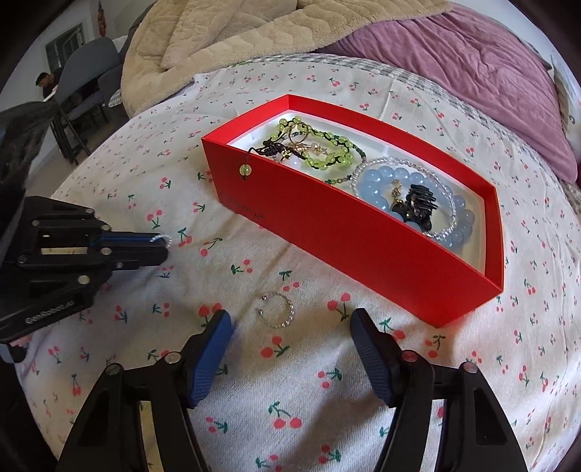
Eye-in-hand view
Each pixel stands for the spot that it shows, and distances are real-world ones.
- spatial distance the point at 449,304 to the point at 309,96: 29 cm
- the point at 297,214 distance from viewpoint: 12 cm
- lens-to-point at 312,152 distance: 13 cm
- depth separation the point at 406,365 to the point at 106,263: 3 cm
